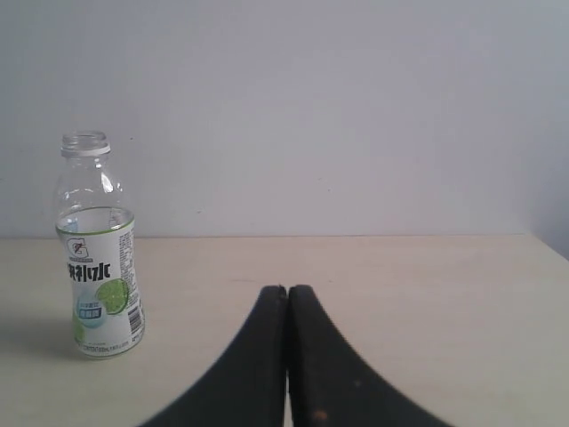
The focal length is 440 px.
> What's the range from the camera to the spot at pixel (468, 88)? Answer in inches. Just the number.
25
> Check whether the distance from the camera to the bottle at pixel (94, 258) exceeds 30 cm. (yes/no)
Yes
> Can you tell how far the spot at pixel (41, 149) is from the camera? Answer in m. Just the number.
0.67
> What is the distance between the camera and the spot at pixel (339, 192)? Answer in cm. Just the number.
70
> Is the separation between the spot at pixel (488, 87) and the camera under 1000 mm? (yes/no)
Yes
